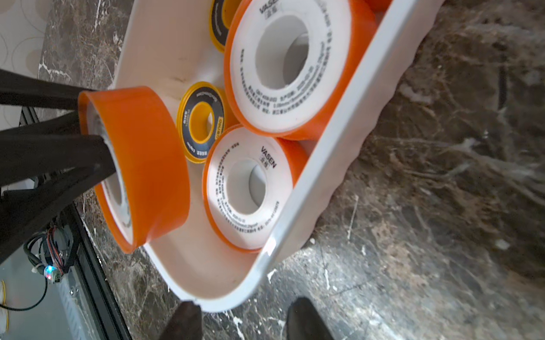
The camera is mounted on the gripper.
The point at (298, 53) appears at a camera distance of 13 cm.
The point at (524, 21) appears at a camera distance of 12 cm.
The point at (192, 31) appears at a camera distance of 21 cm.
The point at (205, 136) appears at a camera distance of 21 cm.
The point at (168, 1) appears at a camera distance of 18 cm.
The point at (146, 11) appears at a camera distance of 18 cm.
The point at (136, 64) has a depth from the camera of 19 cm.
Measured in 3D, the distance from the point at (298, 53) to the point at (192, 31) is 11 cm.
